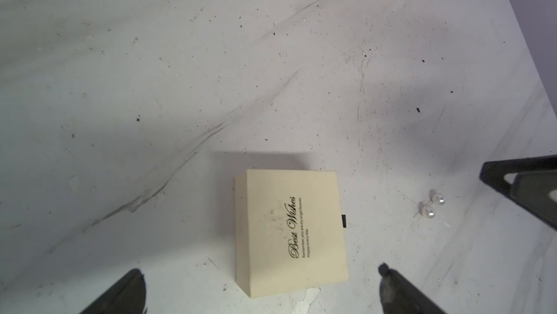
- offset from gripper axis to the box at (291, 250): 1.7 centimetres right, 5.0 centimetres down
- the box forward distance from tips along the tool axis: 5.9 centimetres
